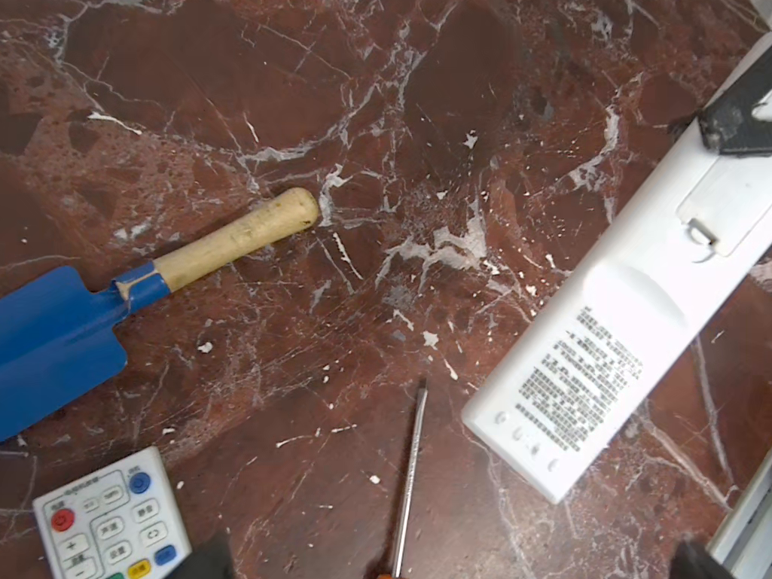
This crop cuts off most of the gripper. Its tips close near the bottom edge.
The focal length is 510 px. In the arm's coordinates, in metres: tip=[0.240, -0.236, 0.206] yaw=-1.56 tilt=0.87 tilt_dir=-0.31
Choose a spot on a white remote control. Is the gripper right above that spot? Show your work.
White remote control: at (111, 527)
Going straight down, the gripper lands at: (314, 515)
Error right in the image: about -0.090 m
Error up in the image: about -0.001 m
Image right, in the arm's axes = (cos(yaw), sin(yaw)) = (cos(-1.56), sin(-1.56)) = (0.011, -1.000)
Image up, in the arm's axes = (-sin(yaw), cos(yaw)) = (1.000, 0.011)
Move = error right * image right + error up * image up = -0.090 * (0.011, -1.000) + (-0.001) * (1.000, 0.011) = (-0.002, 0.090) m
New position = tip + move = (0.240, -0.236) + (-0.002, 0.090) = (0.238, -0.146) m
Distance to move = sqrt((-0.002)^2 + 0.090^2) = 0.090 m
Lined up (within 0.02 m)? 0.090 >= 0.02, so no
